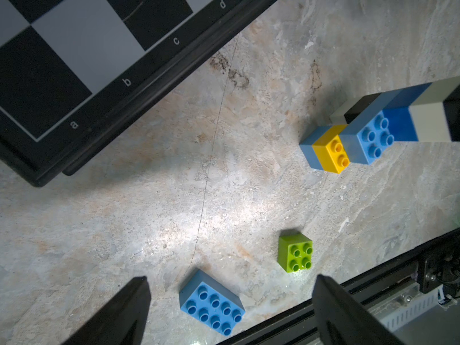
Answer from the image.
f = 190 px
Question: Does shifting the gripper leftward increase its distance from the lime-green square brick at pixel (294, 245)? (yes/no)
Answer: yes

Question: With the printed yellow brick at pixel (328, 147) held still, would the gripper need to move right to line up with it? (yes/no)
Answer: yes

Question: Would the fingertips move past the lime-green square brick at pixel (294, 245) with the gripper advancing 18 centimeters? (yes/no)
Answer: yes

